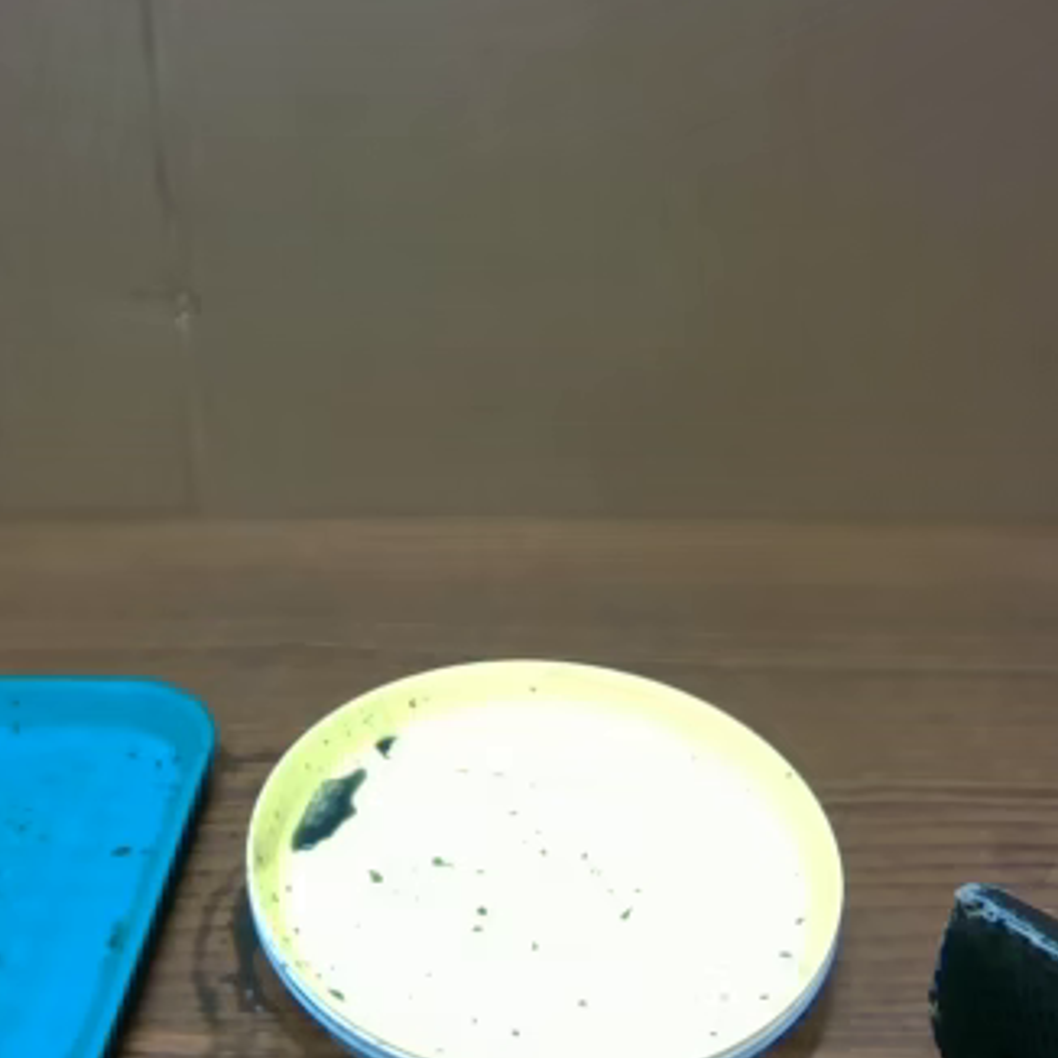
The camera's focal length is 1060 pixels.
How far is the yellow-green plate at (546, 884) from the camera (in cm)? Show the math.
Real span ~ 17.6 cm
Opposite edges: (251, 890), (842, 890)
Span in pixels = 842 - 251 = 591 px
Depth = focal length * real span / span in pixels = 1060 * 17.6 / 591 = 31.6 cm
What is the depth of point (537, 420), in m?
0.591
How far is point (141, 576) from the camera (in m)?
0.561
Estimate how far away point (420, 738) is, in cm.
39.1
